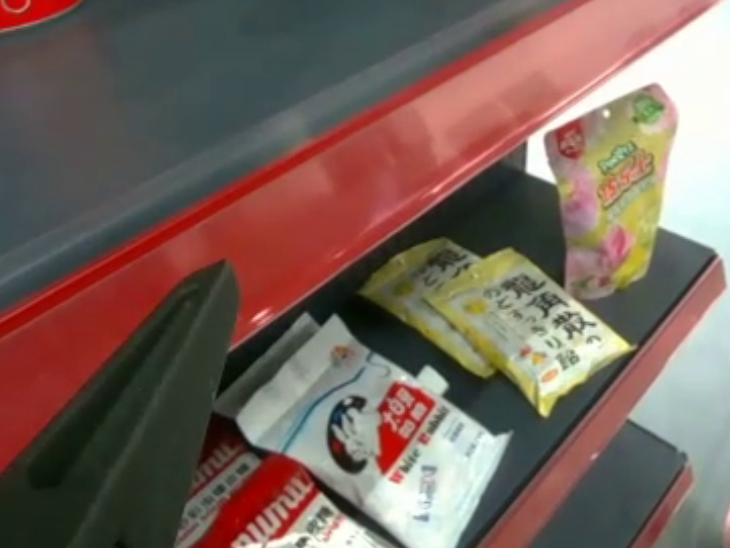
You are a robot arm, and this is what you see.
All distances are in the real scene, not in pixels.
Distance between the point at (486, 318) and the point at (43, 61) please
A rough figure will do. 483 mm.
Distance between the point at (296, 267) and the point at (551, 207) please
A rough figure will do. 674 mm.
Distance between the point at (571, 237) and the point at (476, 19) please
A rough figure will do. 461 mm.
What's the z-distance of the point at (296, 267) from the camera? A rough figure will do. 215 mm.
